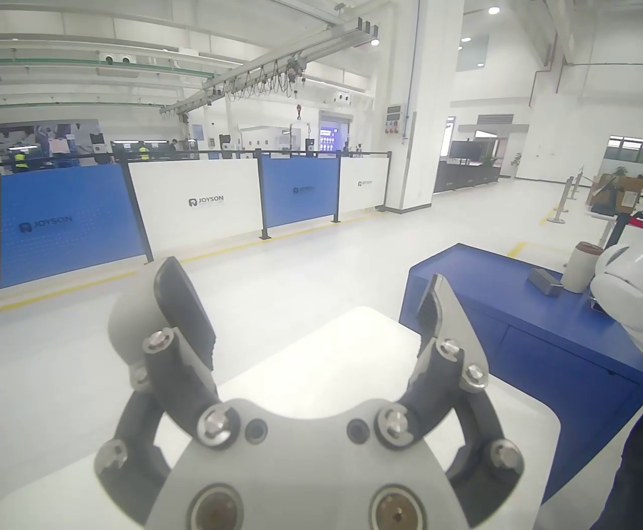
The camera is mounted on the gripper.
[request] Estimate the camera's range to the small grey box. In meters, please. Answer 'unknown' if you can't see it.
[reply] 0.72
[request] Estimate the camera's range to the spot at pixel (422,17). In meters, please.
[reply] 3.22
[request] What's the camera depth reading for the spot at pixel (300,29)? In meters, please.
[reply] 4.54
